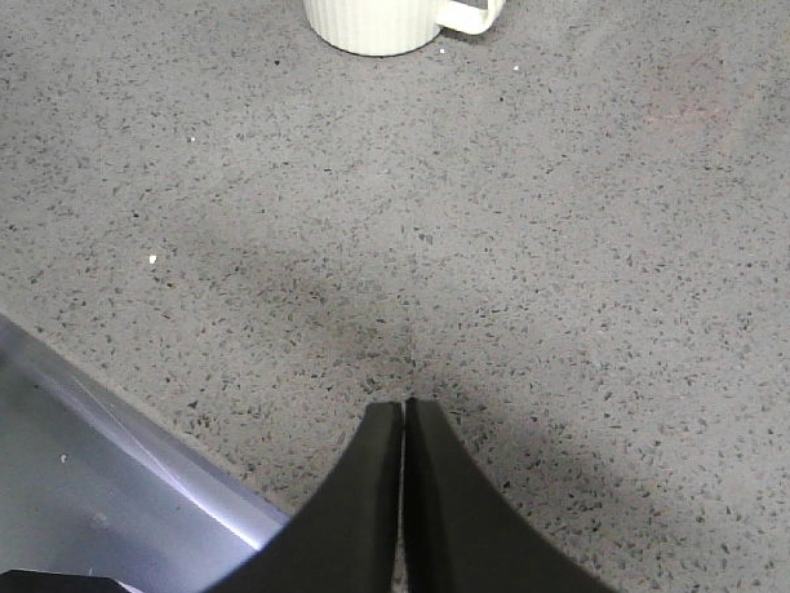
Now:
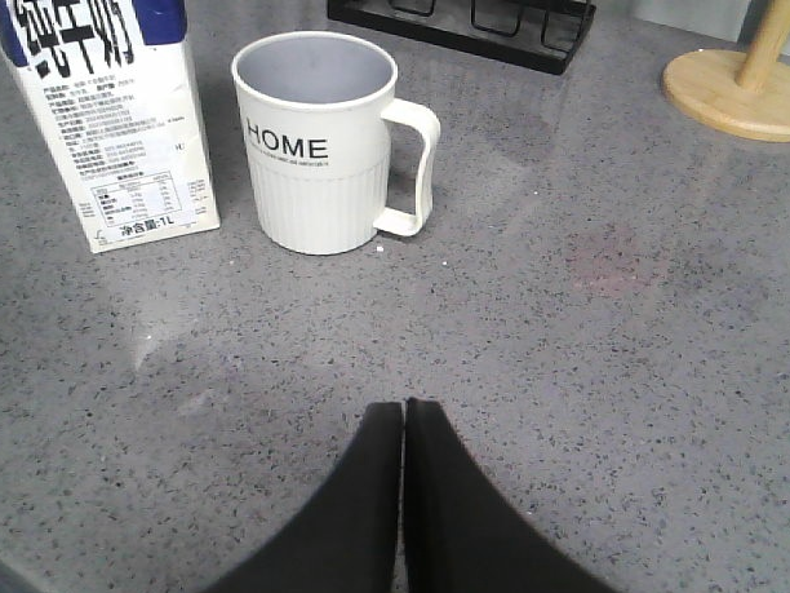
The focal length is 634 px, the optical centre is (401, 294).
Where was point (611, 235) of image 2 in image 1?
[711, 40]
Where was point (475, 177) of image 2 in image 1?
out of view
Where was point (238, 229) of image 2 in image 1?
[283, 25]
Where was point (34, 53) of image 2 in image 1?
out of view
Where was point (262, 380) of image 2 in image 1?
[314, 189]
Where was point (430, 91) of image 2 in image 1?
out of view
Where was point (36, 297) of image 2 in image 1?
[72, 94]
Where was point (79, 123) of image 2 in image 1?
out of view
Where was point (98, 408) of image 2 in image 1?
[145, 211]
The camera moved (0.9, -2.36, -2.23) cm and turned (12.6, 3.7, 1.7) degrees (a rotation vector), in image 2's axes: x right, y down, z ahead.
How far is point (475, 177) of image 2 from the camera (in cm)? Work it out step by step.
Match in image 1: out of view, so can't triangulate
Depth by eye ≈ 42.8 cm
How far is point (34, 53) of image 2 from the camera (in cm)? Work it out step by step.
Match in image 1: out of view, so can't triangulate
Depth by eye ≈ 27.7 cm
